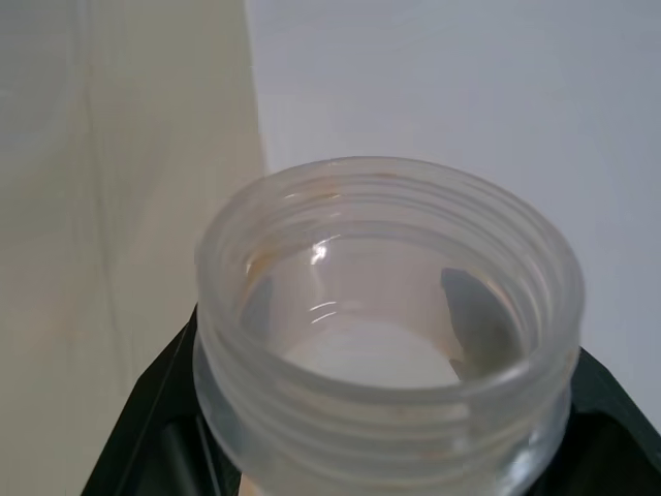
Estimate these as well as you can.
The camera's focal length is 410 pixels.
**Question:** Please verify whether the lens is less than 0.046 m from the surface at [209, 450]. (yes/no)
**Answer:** No.

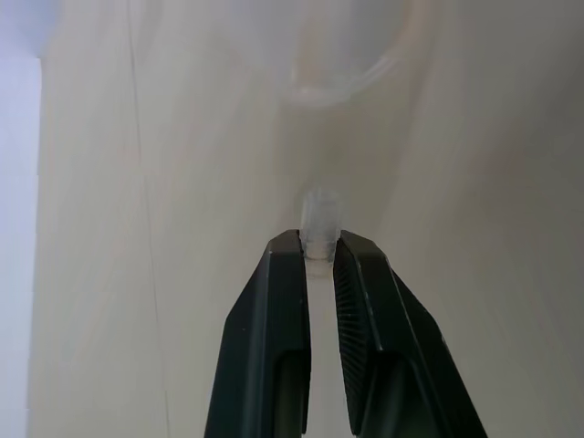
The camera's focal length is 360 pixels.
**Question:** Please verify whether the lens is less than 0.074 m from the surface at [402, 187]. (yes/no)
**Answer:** No.

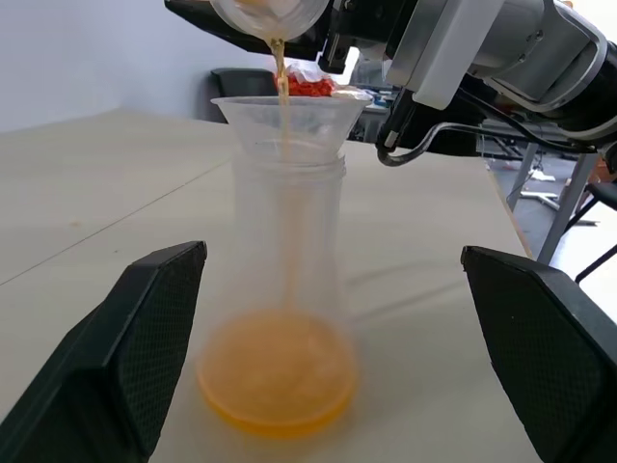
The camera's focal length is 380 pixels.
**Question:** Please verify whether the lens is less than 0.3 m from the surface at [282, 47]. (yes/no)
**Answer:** Yes.

